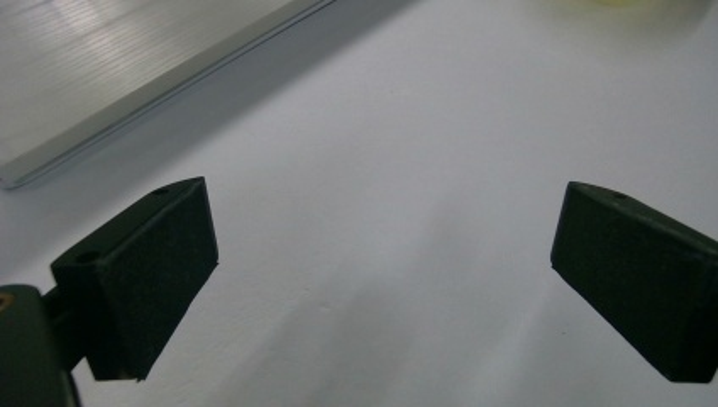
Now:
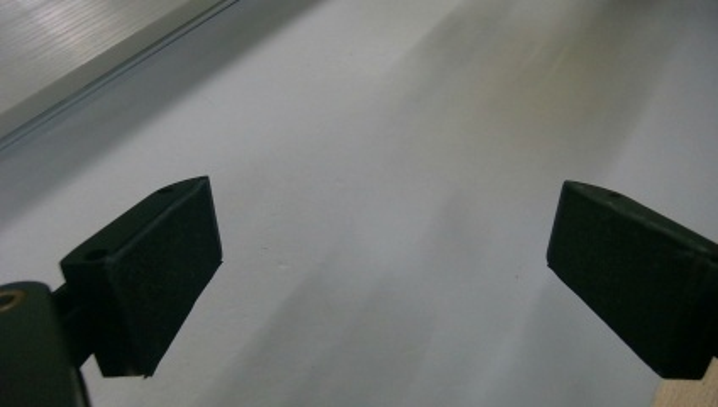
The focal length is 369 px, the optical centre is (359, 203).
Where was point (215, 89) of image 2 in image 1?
[259, 120]
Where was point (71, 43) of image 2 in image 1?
[122, 69]
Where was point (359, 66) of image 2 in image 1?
[402, 105]
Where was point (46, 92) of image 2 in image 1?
[96, 117]
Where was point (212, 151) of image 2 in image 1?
[256, 185]
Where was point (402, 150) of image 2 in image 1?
[447, 193]
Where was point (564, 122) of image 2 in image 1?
[609, 173]
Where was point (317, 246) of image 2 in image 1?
[363, 291]
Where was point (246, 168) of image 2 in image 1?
[290, 204]
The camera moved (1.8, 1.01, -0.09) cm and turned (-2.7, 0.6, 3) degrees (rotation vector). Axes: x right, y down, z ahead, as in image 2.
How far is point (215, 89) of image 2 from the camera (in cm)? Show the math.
In image 1: (259, 120)
Lens distortion: small
With the camera's turn undone = (259, 120) rotated by (2.7, -0.6, -3) degrees = (249, 107)
Disparity in x = 249 - 215 = 34 px
Pixels from centre = 249 - 359 = -110 px
Depth = (focal length * move right - pixels from centre * move ahead) / disparity = (369 * 1.8 - (-110) * (-0.09)) / 34 = (664.2 - 9.9) / 34 = 654.3 / 34 = 19.2 cm
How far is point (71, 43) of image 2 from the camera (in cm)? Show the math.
In image 1: (122, 69)
Lens distortion: small
With the camera's turn undone = (122, 69) rotated by (2.7, -0.6, -3) degrees = (105, 61)
Disparity in x = 105 - 71 = 34 px
Pixels from centre = 105 - 359 = -254 px
Depth = (focal length * move right - pixels from centre * move ahead) / disparity = (369 * 1.8 - (-254) * (-0.09)) / 34 = (664.2 - 22.86) / 34 = 641.34 / 34 = 18.9 cm
